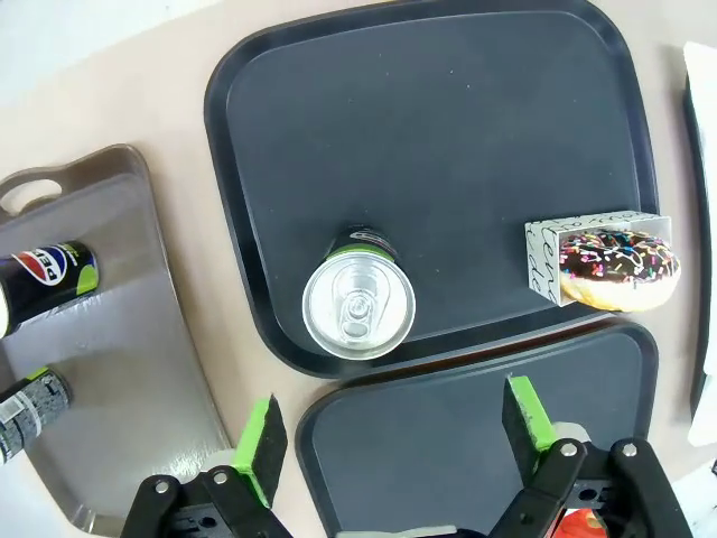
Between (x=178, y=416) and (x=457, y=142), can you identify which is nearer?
(x=457, y=142)

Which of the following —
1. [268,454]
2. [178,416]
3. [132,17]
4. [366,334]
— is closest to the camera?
[268,454]

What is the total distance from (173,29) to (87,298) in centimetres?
23.5

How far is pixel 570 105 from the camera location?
10.38 inches

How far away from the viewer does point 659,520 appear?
64mm

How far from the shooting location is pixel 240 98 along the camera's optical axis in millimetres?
266

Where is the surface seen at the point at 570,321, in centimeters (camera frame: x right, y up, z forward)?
(17.6, -3.8, 30.4)

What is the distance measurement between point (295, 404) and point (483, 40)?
0.321 meters

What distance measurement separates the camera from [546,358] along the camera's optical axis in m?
0.313

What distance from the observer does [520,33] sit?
0.251 meters

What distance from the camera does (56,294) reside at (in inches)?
9.13

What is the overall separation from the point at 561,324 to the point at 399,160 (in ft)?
0.610

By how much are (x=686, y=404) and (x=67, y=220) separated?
2.136ft

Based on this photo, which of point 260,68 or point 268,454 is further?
point 260,68

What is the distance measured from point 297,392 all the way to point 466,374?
0.455ft

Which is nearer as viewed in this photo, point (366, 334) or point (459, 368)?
point (366, 334)

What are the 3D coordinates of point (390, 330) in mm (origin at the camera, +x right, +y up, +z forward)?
(14, -25, 182)

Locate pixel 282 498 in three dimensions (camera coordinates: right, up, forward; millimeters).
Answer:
(-73, -215, 347)

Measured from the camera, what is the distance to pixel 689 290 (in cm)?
30.4

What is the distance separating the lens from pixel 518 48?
0.836 ft

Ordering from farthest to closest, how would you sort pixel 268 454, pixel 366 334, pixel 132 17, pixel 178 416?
pixel 178 416 > pixel 132 17 > pixel 366 334 > pixel 268 454

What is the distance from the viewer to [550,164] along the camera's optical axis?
0.275m

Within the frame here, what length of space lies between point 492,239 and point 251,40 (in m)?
0.229
